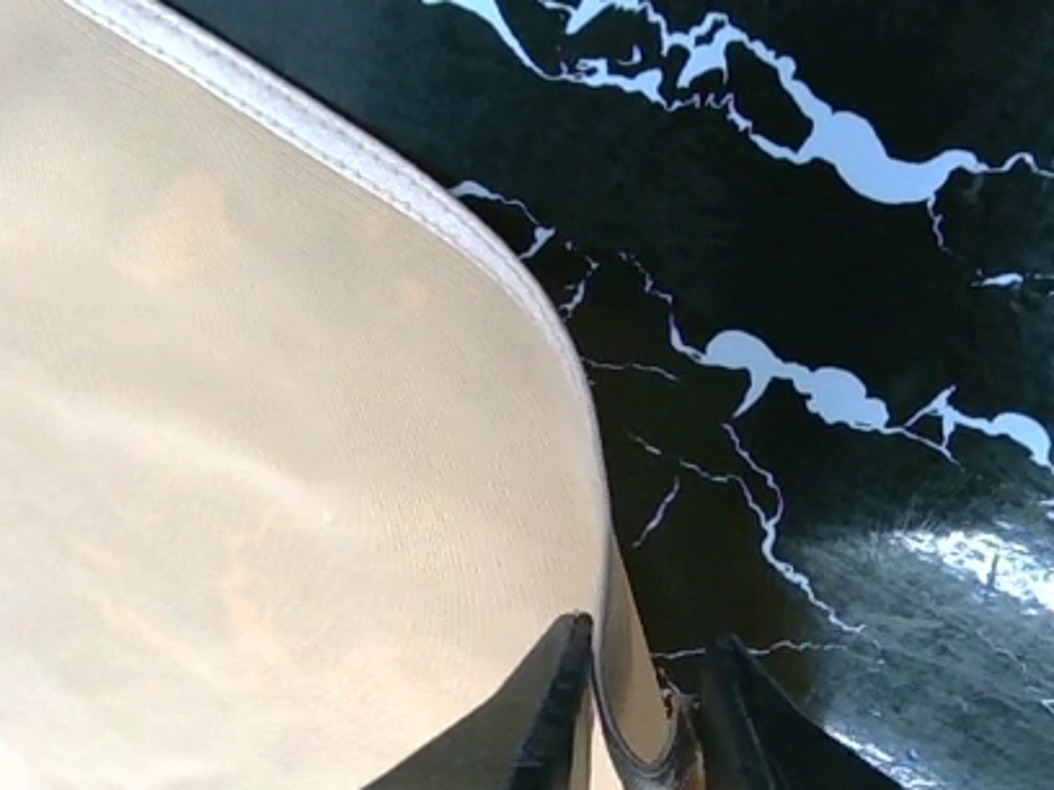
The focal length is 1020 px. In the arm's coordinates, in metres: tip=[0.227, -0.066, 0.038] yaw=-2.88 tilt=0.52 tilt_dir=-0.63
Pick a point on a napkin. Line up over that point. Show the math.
Napkin: pixel (153, 435)
Spot straight below the gripper: (697, 567)
Error right in the image ≈ -0.110 m
Error up in the image ≈ 0.012 m
Image right, in the arm's axes = (cos(yaw), sin(yaw)) = (cos(-2.88), sin(-2.88)) = (-0.966, -0.259)
Image up, in the arm's axes = (-sin(yaw), cos(yaw)) = (0.259, -0.966)
Move = error right * image right + error up * image up = -0.110 * (-0.966, -0.259) + 0.012 * (0.259, -0.966) = (0.109, 0.017) m
New position = tip + move = (0.227, -0.066) + (0.109, 0.017) = (0.336, -0.049) m
Length of the move = sqrt(0.109^2 + 0.017^2) = 0.110 m
Lined up before moving (within 0.02 m)? 0.110 >= 0.02, so no
